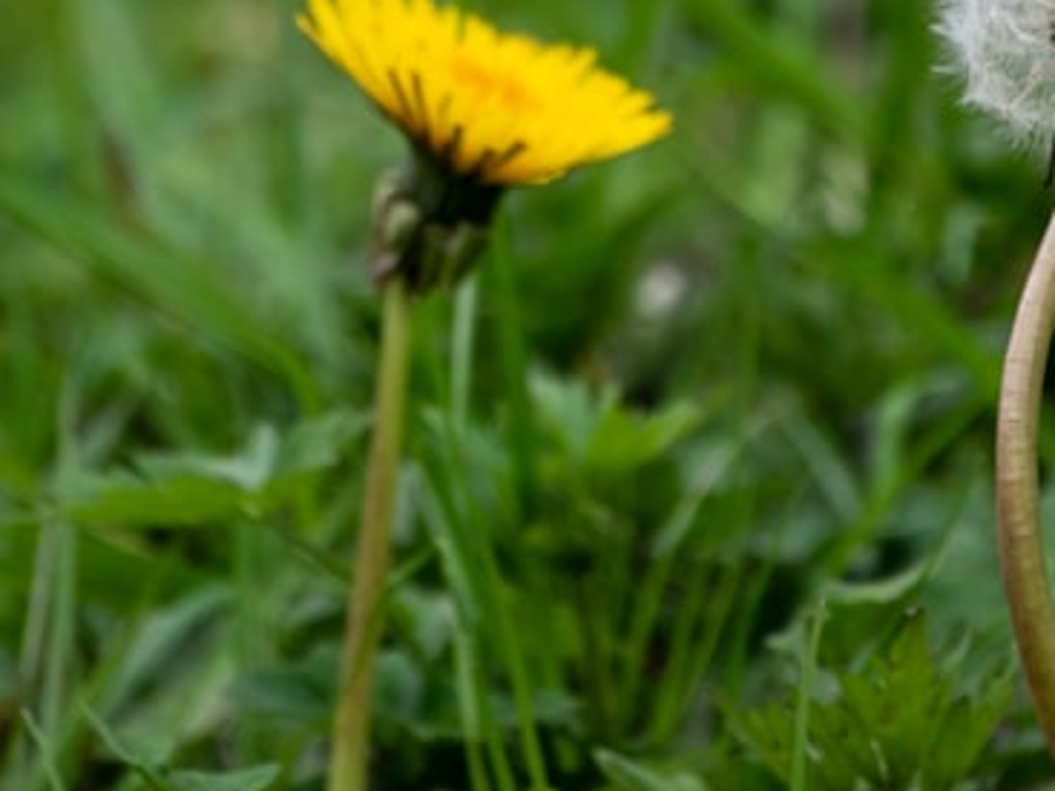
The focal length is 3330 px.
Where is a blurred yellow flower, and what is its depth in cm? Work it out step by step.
Pixel: (478, 87)
Edge pixels: (297, 18), (656, 139)
Span in the image = √((656 - 297)² + (139 - 18)²) = 379 px
Actual span ≈ 4.3 cm
Distance = focal length × actual span / span in the image = 3330 × 4.3 / 379 = 37.8 cm
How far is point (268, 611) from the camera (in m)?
0.434
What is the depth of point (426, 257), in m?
0.383
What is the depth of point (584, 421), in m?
0.434
